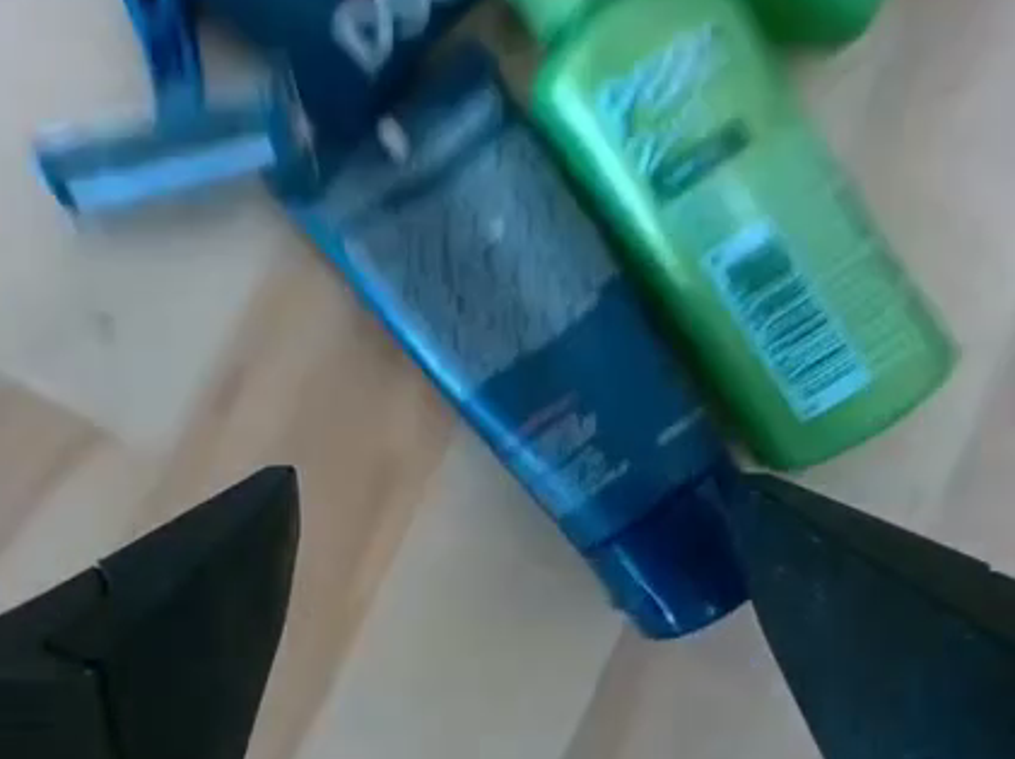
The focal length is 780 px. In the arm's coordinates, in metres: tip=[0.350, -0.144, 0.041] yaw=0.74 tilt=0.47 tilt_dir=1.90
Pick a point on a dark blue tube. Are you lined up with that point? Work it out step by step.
Dark blue tube: pixel (512, 360)
Where the gripper would land: (476, 488)
Gap right in the image ≈ 0.004 m
Gap up in the image ≈ 0.022 m
Image right, in the arm's axes = (cos(yaw), sin(yaw)) = (cos(0.74), sin(0.74)) = (0.738, 0.674)
Image up, in the arm's axes = (-sin(yaw), cos(yaw)) = (-0.674, 0.738)
Move = gap right · image right + gap up · image up = 0.004 · (0.738, 0.674) + 0.022 · (-0.674, 0.738) = (-0.012, 0.019) m
Goal = tip + move = (0.350, -0.144) + (-0.012, 0.019) = (0.338, -0.125) m
Distance to move = √((-0.012)² + 0.019²) = 0.022 m
Lined up (within 0.02 m)? 0.022 ≥ 0.02, so no
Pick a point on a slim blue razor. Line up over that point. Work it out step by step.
Slim blue razor: pixel (165, 92)
Where the gripper would land: (476, 488)
Gap right in the image ≈ -0.053 m
Gap up in the image ≈ 0.067 m
Image right, in the arm's axes = (cos(yaw), sin(yaw)) = (cos(0.74), sin(0.74)) = (0.738, 0.674)
Image up, in the arm's axes = (-sin(yaw), cos(yaw)) = (-0.674, 0.738)
Move = gap right · image right + gap up · image up = -0.053 · (0.738, 0.674) + 0.067 · (-0.674, 0.738) = (-0.084, 0.014) m
Goal = tip + move = (0.350, -0.144) + (-0.084, 0.014) = (0.266, -0.130) m
Distance to move = √((-0.084)² + 0.014²) = 0.085 m
Lined up already (within 0.02 m)? 0.085 ≥ 0.02, so no
